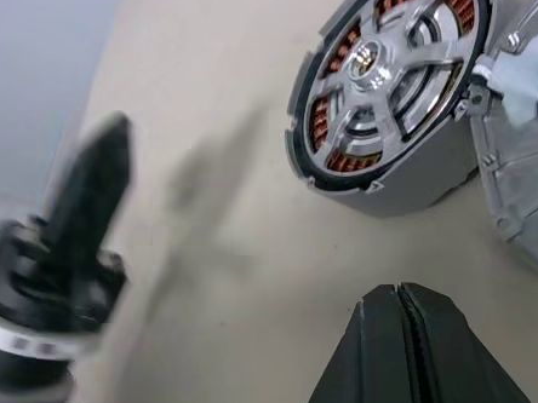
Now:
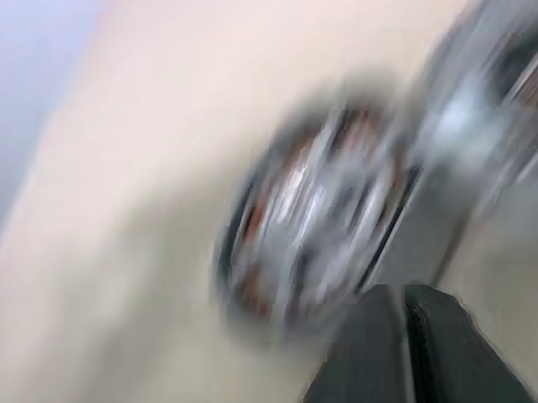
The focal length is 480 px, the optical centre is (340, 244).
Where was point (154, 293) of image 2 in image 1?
[232, 194]
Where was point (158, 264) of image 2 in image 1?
[233, 167]
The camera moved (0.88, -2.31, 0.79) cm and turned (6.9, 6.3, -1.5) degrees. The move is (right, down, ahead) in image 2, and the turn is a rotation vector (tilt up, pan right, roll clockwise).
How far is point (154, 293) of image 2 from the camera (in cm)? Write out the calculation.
In image 1: (232, 194)
Lens distortion: small
With the camera's turn undone = (232, 194) rotated by (-6.9, -6.3, 1.5) degrees = (176, 248)
Disparity in y = 248 − 293 = -45 px
Pixels from centre = 248 − 244 = 4 px
Depth = (focal length × move down − pixels from centre × move ahead) ÷ disparity = (480 × (-2.31) − 4 × 0.79) ÷ (-45) = (-1108.8 − 3.16) ÷ (-45) = -1111.96 ÷ (-45) = 24.7 cm
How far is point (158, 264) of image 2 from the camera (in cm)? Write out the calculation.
In image 1: (233, 167)
Lens distortion: small
With the camera's turn undone = (233, 167) rotated by (-6.9, -6.3, 1.5) degrees = (179, 221)
Disparity in y = 221 − 264 = -43 px
Pixels from centre = 221 − 244 = -23 px
Depth = (focal length × move down − pixels from centre × move ahead) ÷ disparity = (480 × (-2.31) − (-23) × 0.79) ÷ (-43) = (-1108.8 − (-18.17)) ÷ (-43) = -1090.63 ÷ (-43) = 25.4 cm
